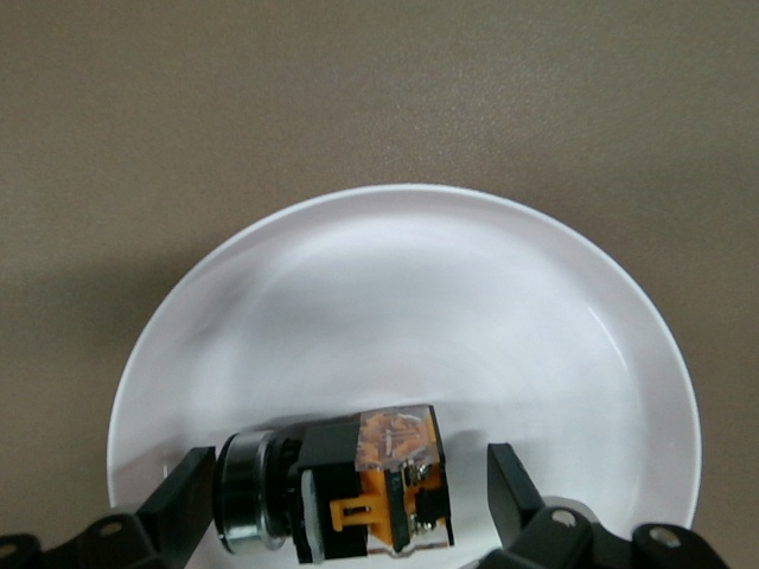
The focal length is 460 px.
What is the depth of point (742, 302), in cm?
15.7
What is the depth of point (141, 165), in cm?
14.5
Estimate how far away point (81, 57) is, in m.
0.139
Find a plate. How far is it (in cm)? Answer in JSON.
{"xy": [454, 299], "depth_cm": 14.9}
